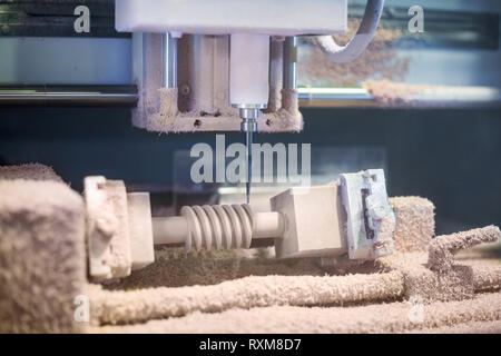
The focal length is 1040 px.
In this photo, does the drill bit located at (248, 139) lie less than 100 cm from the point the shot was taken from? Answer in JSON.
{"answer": true}
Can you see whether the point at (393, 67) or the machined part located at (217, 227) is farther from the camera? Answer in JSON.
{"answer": "point at (393, 67)"}
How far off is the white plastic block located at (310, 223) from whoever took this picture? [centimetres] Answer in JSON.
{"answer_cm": 68.1}
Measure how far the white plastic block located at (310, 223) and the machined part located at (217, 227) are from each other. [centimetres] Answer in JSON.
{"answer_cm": 6.1}
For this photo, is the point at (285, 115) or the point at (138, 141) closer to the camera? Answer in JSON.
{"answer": "point at (285, 115)"}
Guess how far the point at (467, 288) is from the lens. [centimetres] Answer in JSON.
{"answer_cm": 67.2}
